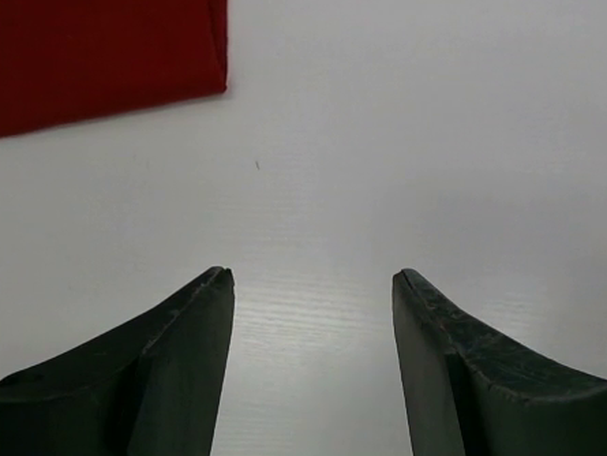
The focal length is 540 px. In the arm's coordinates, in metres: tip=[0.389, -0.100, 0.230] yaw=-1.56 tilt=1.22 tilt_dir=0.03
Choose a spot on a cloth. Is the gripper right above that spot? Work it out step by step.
Cloth: pixel (57, 3)
Going straight down, the gripper lands at: (335, 348)
Error right in the picture ≈ -0.208 m
Error up in the picture ≈ 0.251 m
Picture right, in the arm's axes = (cos(yaw), sin(yaw)) = (cos(-1.56), sin(-1.56)) = (0.011, -1.000)
Picture up, in the arm's axes = (-sin(yaw), cos(yaw)) = (1.000, 0.011)
Move = error right · picture right + error up · picture up = -0.208 · (0.011, -1.000) + 0.251 · (1.000, 0.011) = (0.249, 0.211) m
Target = tip + move = (0.389, -0.100) + (0.249, 0.211) = (0.638, 0.111) m
Distance to move = √(0.249² + 0.211²) = 0.326 m
Lined up (within 0.02 m)? 0.326 ≥ 0.02, so no
